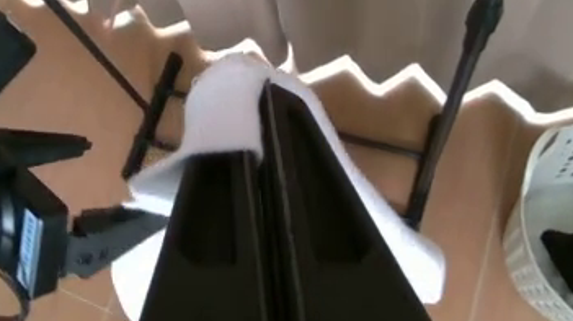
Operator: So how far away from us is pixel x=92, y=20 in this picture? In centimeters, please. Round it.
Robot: Around 168 centimeters.
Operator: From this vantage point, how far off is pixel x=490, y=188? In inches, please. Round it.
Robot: Around 54 inches.
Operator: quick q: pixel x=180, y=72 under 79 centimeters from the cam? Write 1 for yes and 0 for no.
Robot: 0
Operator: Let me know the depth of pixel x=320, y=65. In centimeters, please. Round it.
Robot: Around 149 centimeters.
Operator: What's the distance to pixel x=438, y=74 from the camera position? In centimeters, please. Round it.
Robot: Around 137 centimeters.
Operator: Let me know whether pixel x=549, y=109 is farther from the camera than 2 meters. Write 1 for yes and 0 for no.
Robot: 0
